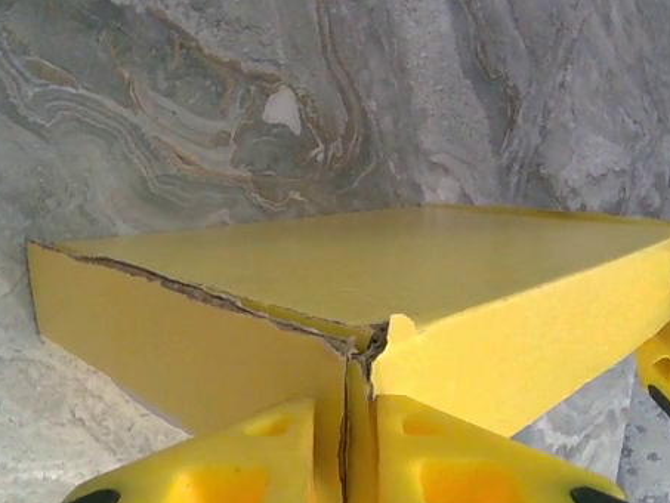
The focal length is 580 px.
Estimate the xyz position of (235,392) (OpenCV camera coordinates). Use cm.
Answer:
(-1.9, 2.7, 11.4)

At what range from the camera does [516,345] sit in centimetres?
12.5

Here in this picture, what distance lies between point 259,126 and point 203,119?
0.087 ft

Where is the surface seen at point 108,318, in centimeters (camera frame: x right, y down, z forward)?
(-5.7, 1.7, 14.8)

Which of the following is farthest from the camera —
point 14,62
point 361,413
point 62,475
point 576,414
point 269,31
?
point 576,414

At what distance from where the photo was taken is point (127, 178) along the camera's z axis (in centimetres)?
19.5

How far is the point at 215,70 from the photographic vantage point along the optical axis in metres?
0.21

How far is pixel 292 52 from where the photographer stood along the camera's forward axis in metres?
0.24

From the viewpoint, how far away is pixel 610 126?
0.51 m

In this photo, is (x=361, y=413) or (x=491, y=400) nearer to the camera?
(x=361, y=413)

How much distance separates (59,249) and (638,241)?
184 mm

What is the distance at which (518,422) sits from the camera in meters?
0.13

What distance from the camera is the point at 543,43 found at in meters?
0.40

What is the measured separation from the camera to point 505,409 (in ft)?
0.41

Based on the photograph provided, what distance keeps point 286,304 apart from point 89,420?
12.8 cm

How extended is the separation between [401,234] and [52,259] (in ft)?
0.37

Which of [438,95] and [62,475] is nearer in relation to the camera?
[62,475]

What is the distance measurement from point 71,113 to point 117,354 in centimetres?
8.0

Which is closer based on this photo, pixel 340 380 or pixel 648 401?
pixel 340 380

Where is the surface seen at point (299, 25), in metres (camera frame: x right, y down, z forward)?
(-0.015, -0.095, 0.238)

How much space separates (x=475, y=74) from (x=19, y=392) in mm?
285

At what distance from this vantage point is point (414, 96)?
0.992ft

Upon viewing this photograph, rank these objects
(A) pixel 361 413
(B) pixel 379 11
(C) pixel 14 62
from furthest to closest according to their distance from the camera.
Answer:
(B) pixel 379 11 > (C) pixel 14 62 > (A) pixel 361 413
